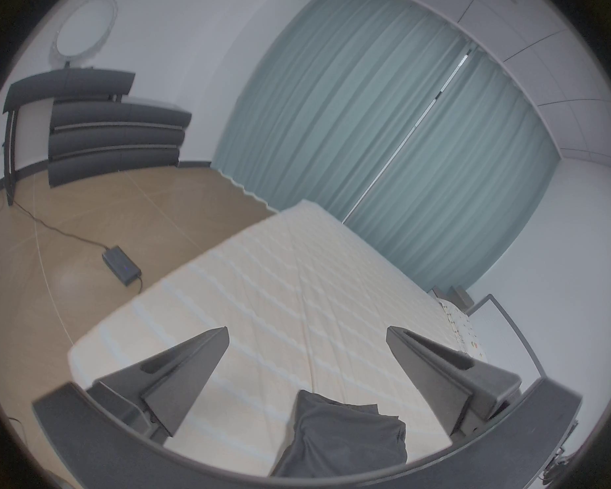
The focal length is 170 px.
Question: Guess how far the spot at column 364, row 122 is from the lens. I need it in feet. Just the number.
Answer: 4.1

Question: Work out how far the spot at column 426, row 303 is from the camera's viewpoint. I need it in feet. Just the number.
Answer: 3.6

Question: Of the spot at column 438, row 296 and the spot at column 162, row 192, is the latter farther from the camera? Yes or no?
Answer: no

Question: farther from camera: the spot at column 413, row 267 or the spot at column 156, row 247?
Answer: spot at column 413, row 267

